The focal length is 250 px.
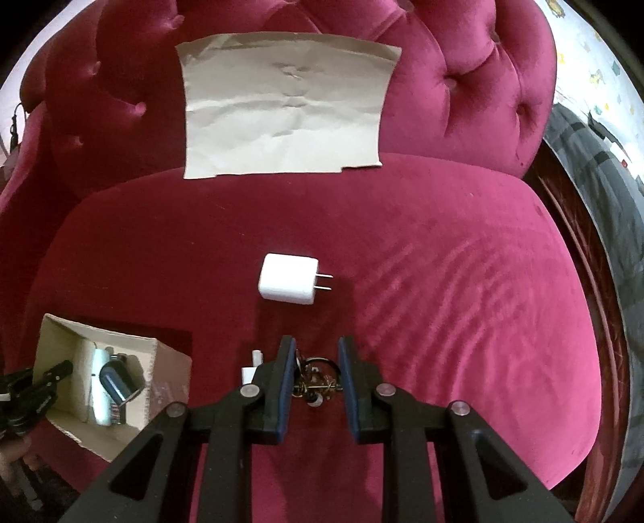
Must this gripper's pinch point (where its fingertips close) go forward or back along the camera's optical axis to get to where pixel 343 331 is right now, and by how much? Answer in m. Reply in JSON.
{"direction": "forward", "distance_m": 0.103}

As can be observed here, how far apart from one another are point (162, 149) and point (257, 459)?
486 millimetres

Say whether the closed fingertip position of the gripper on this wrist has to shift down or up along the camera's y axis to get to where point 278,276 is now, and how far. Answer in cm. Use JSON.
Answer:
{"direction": "up", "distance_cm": 3.8}

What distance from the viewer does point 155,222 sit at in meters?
0.296

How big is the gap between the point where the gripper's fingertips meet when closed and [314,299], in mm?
119

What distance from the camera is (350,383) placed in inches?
3.23

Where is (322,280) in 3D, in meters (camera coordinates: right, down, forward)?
(0.003, 0.002, 0.255)

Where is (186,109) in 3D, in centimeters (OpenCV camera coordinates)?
(-20.6, -26.3, 27.6)

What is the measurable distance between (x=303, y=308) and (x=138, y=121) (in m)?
0.437

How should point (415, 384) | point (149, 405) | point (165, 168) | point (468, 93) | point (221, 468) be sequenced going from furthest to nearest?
point (165, 168), point (468, 93), point (415, 384), point (149, 405), point (221, 468)

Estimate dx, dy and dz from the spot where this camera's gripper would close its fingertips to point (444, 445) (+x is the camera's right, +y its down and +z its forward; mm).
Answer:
(39, 17, -71)

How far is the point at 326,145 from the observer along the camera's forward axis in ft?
1.108

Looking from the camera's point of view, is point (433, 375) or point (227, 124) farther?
point (227, 124)

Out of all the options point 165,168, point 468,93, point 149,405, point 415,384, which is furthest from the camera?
point 165,168

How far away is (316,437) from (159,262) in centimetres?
26.8

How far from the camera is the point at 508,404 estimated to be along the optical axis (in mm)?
190

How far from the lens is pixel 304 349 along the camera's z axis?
0.740 feet

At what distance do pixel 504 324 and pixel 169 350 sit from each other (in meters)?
0.353

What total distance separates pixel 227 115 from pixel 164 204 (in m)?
0.166

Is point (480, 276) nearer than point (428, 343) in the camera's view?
No

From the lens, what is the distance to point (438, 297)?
0.812 feet

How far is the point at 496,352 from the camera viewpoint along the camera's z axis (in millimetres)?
219

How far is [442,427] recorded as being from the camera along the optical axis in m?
0.062

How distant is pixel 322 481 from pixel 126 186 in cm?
55.7

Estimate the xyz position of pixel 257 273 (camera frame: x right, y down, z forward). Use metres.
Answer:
(-0.066, -0.005, 0.259)

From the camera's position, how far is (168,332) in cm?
22.7
